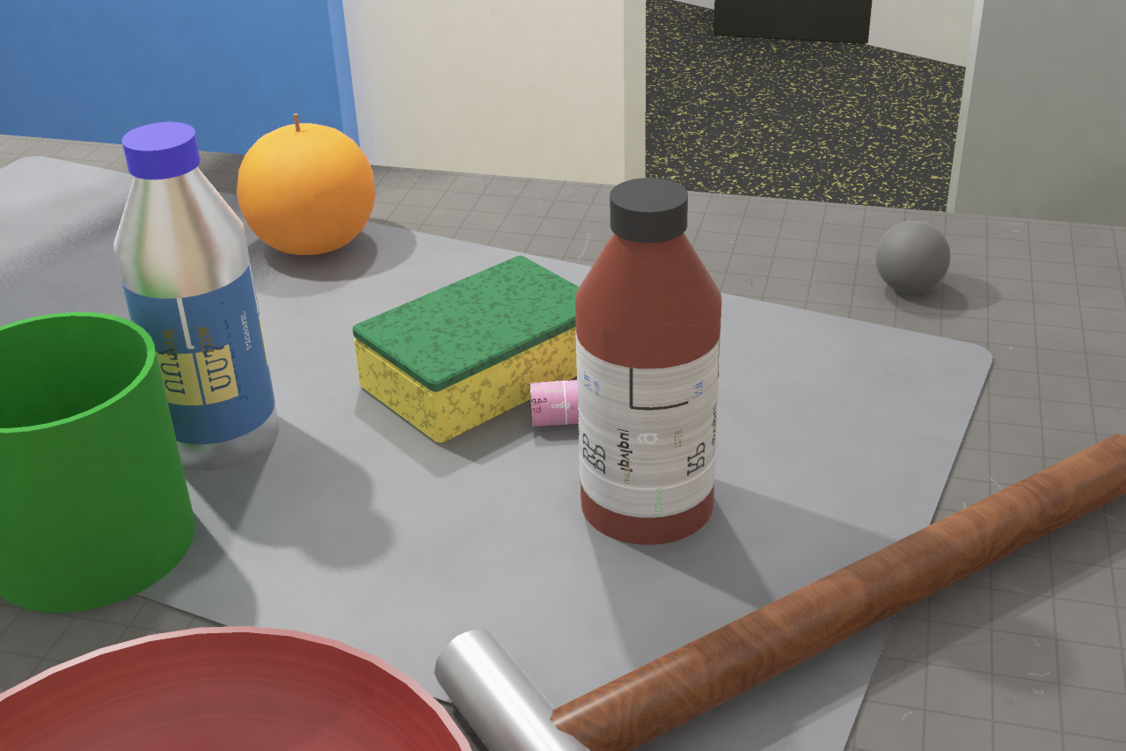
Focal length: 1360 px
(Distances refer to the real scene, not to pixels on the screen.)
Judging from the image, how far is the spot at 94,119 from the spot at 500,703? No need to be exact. 209 cm
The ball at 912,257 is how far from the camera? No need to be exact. 73 cm
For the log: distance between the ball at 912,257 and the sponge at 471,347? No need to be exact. 25 cm
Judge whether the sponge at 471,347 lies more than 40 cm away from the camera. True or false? True
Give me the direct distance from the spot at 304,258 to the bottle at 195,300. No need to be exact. 22 cm
